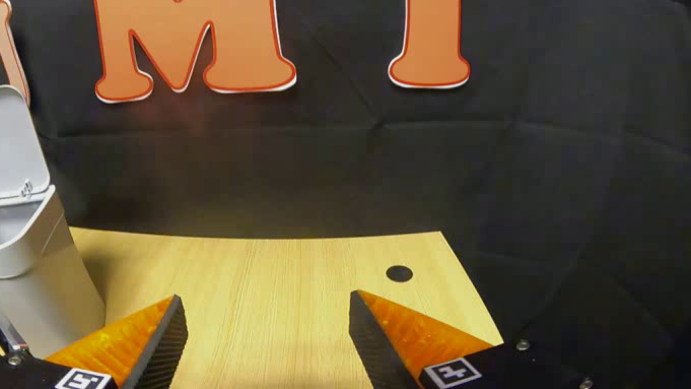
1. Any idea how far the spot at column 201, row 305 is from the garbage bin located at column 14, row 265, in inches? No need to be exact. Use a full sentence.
Between the spot at column 201, row 305 and the garbage bin located at column 14, row 265, the distance is 11 inches.
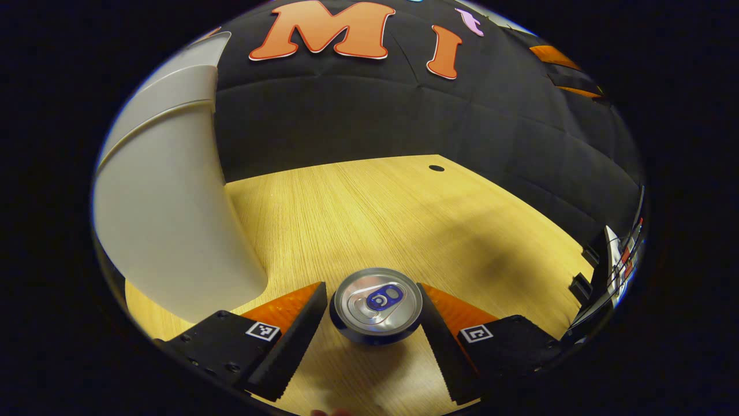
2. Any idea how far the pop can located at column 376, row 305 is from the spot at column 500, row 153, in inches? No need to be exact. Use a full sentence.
Between the pop can located at column 376, row 305 and the spot at column 500, row 153, the distance is 36 inches.
